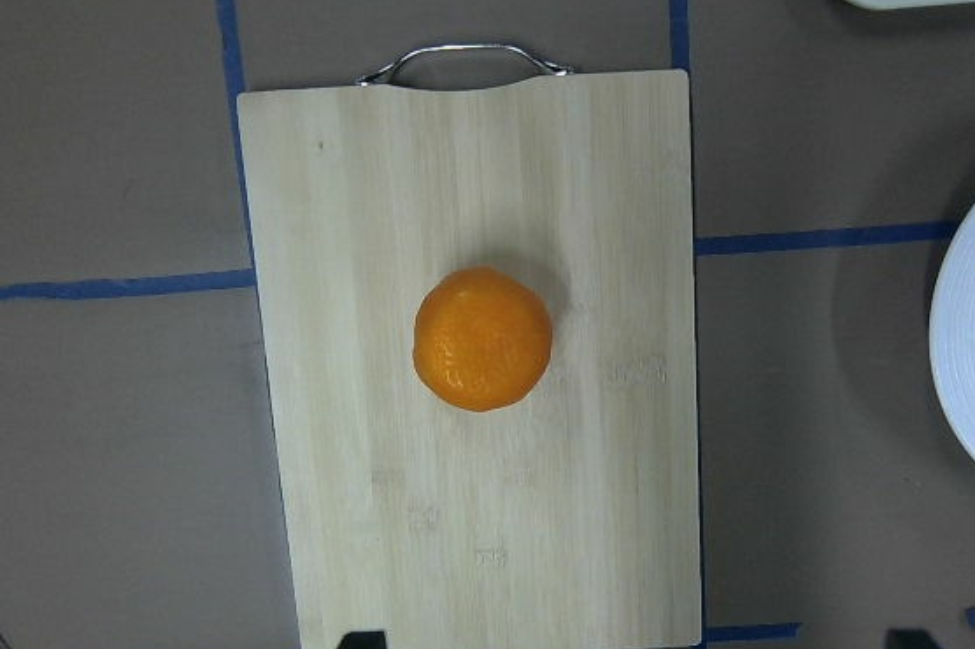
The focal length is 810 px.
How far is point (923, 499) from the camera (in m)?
0.485
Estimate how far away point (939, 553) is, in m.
0.491
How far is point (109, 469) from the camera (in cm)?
48.6
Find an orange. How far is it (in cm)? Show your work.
Location: (483, 337)
Endpoints: (422, 305), (541, 378)
Apparent size = √((541 − 422)² + (378 − 305)²) = 140 px
True size ≈ 6.9 cm
Distance = focal length × true size / apparent size = 810 × 6.9 / 140 = 39.9 cm
